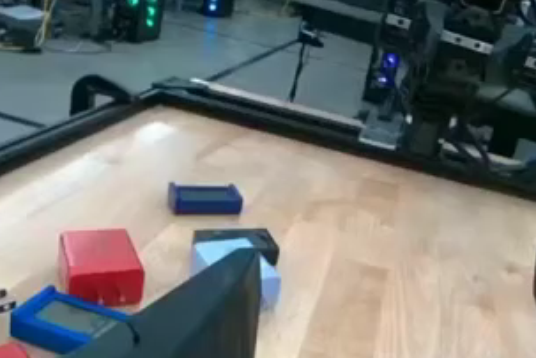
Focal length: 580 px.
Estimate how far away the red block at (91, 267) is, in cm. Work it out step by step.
Real size ≈ 5.1 cm
Opposite edges: (61, 267), (142, 267)
Apparent size = 142 − 61 = 81 px
Distance from the camera = focal length × real size / apparent size = 580 × 5.1 / 81 = 36.5 cm
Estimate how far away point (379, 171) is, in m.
0.726
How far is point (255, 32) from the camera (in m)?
4.710
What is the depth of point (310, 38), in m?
1.344
